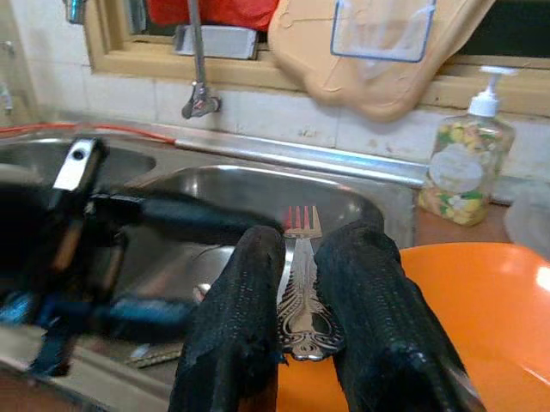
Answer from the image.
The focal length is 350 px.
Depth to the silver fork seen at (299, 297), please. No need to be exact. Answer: The silver fork seen at (299, 297) sits about 0.09 m away.
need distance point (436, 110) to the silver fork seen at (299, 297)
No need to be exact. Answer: Looks like 0.51 m.
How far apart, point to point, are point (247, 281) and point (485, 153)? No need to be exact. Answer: My estimate is 0.41 m.
